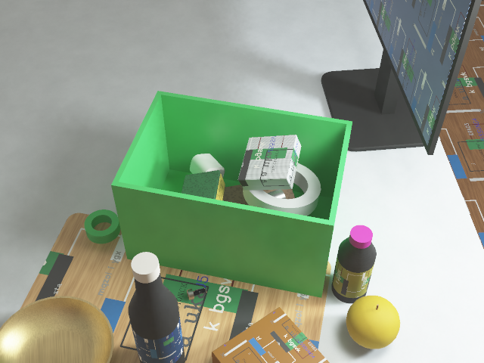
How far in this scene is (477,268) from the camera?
39.02 inches

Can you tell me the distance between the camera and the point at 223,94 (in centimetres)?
125.9

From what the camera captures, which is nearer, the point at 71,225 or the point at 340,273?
the point at 340,273

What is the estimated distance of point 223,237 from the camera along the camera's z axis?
90.2cm

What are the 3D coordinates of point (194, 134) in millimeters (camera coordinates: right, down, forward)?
(-76, -76, 1045)

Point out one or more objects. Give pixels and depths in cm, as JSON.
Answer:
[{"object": "monitor", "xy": [418, 69], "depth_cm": 97.0}]

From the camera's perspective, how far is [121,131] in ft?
3.905

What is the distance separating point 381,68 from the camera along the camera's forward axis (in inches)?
46.63

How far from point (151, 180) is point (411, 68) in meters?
0.438

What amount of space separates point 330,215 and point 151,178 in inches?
12.64

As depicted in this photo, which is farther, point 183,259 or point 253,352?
point 183,259

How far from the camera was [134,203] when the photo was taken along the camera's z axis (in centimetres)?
89.2

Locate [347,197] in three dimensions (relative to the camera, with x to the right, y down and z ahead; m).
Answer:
(0.175, 0.026, 1.086)

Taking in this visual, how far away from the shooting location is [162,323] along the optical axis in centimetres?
76.3

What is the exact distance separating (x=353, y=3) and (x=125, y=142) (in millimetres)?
644

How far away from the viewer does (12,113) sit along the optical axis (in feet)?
4.010

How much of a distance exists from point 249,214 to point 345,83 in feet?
1.686

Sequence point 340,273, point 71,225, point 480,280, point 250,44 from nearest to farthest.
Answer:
1. point 340,273
2. point 480,280
3. point 71,225
4. point 250,44
